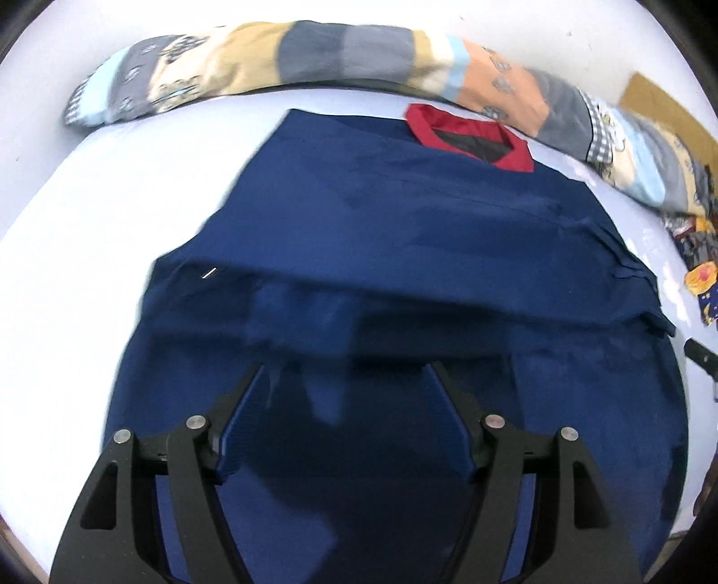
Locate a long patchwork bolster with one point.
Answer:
(278, 59)

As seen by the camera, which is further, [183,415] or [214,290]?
[214,290]

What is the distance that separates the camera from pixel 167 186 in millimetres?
244

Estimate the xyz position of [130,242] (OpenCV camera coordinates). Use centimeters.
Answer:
(-20.7, -4.9, 20.2)

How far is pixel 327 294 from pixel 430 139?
23.0 centimetres

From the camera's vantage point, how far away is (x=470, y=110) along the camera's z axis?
36.8cm

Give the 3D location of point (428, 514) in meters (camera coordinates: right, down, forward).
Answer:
(0.042, 0.111, 0.101)

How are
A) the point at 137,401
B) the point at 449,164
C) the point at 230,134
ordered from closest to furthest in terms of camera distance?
the point at 137,401, the point at 449,164, the point at 230,134

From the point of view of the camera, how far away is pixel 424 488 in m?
0.11

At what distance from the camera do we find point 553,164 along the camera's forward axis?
0.32 metres

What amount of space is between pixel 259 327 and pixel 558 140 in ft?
1.84

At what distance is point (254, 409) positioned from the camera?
9.1 centimetres

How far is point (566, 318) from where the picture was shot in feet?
0.51

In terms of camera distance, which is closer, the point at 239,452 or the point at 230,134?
the point at 239,452

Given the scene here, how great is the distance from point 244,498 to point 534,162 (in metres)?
0.45

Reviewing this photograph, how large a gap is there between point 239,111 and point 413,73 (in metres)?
0.28

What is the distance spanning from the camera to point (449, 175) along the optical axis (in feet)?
0.77

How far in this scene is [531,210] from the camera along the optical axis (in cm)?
19.9
